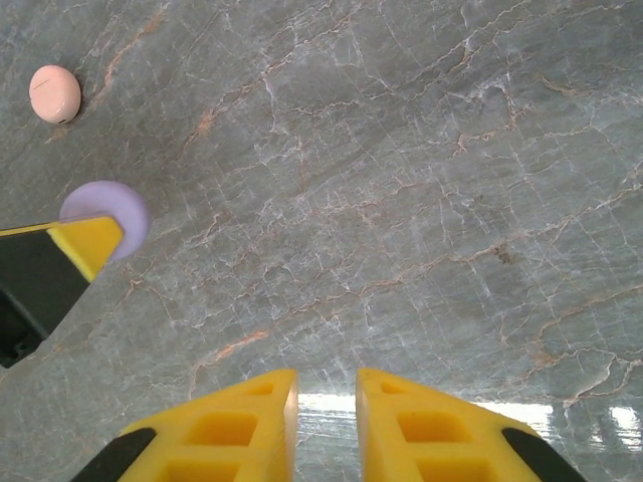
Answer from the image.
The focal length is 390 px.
> how far away is the point at column 54, row 107 from the camera in this shot
[A] 104.6 cm
[B] 49.6 cm
[C] 72.0 cm
[D] 34.2 cm
[D] 34.2 cm
> Find the depth of the point at column 104, row 393.
[A] 36.3 cm
[B] 53.9 cm
[A] 36.3 cm
> Kindly provide the distance between the point at column 278, row 75 and the point at column 0, row 212.
[A] 17.6 cm
[B] 34.0 cm
[B] 34.0 cm
> As seen in the photo, which lies farther from the camera: the point at column 0, row 212 or the point at column 278, row 75?
[A] the point at column 0, row 212
[B] the point at column 278, row 75
[A] the point at column 0, row 212
